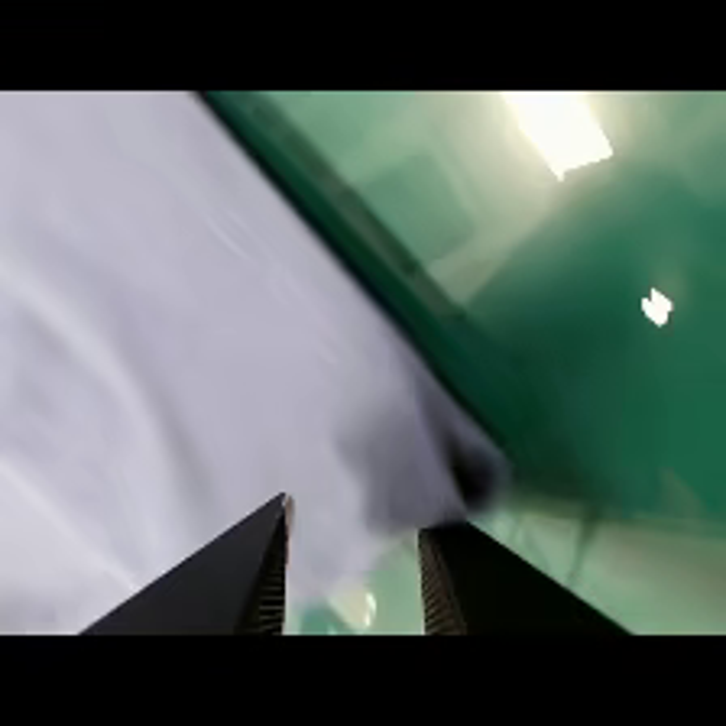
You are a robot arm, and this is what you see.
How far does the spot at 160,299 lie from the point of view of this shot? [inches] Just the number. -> 7.5
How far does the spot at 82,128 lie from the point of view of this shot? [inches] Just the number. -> 7.0
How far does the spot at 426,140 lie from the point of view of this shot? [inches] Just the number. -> 5.4
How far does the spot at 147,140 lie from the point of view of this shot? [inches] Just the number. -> 6.7
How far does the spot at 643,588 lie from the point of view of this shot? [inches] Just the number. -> 6.3
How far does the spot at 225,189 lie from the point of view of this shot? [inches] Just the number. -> 6.6
